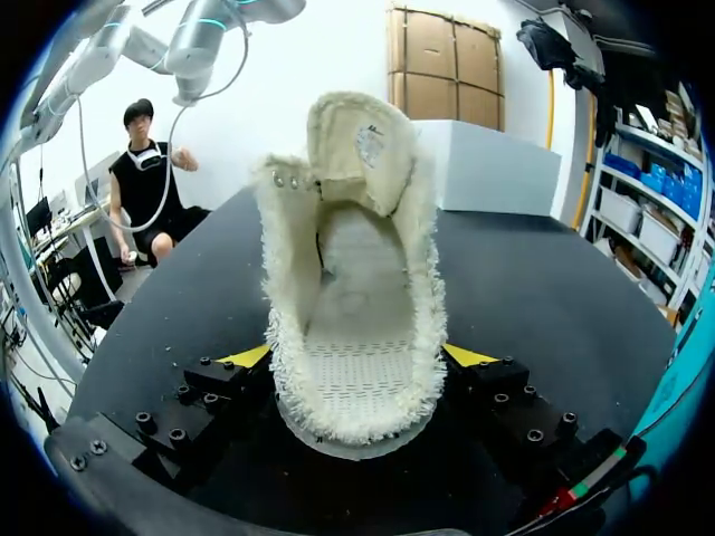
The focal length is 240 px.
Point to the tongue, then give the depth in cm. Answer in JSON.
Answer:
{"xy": [360, 144], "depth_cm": 15.4}

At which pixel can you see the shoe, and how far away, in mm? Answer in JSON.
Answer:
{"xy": [354, 269], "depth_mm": 174}

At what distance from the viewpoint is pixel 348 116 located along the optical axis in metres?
0.141

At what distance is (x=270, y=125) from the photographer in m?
1.218

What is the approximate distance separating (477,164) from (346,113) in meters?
0.263

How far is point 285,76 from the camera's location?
3.455 feet

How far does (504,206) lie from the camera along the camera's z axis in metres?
0.356

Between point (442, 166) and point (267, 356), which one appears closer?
point (267, 356)

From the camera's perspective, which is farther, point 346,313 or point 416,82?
point 416,82

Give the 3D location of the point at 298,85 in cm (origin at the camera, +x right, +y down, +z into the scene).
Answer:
(-36.8, -109.6, 109.8)

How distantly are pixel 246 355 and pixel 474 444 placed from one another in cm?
11.1

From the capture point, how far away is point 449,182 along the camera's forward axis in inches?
12.73

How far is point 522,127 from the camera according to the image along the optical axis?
1086 millimetres

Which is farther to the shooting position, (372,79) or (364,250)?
(372,79)

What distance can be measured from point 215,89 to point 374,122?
1.671 m

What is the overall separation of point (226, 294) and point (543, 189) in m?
0.533

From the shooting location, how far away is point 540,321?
141 millimetres

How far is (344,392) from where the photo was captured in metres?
0.092

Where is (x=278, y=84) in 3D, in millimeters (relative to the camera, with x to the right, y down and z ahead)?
(-496, -1115, 1077)
